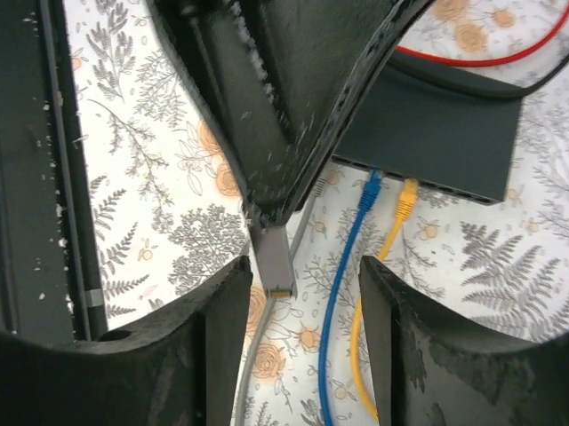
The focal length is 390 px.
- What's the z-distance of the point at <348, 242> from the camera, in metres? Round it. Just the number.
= 0.30
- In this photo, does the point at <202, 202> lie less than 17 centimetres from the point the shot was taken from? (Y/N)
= N
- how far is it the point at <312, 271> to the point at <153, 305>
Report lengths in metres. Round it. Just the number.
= 0.13
